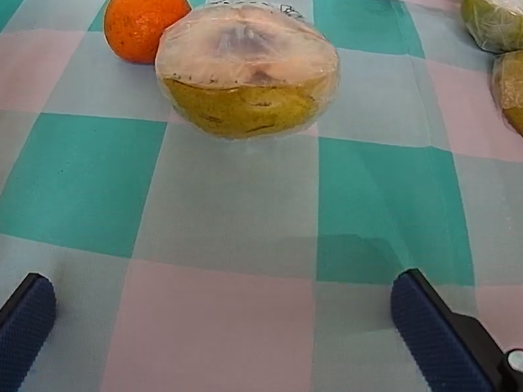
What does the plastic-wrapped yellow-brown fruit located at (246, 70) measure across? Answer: 0.06 m
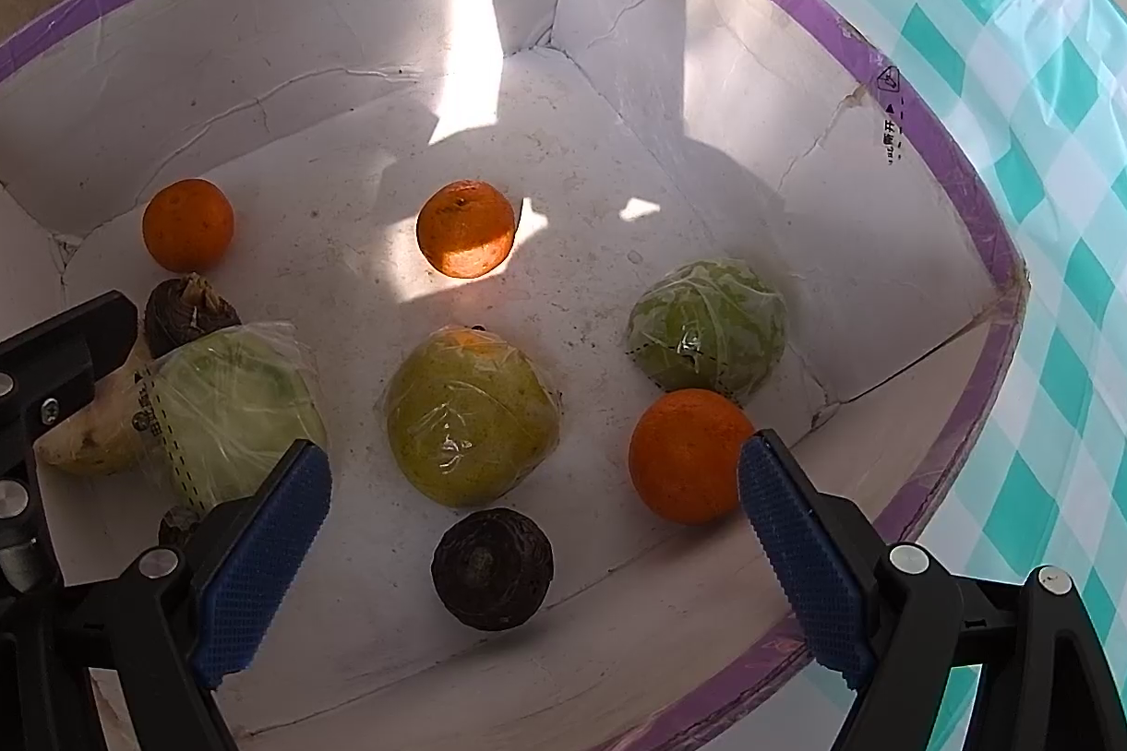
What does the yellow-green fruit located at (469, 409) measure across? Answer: 0.06 m
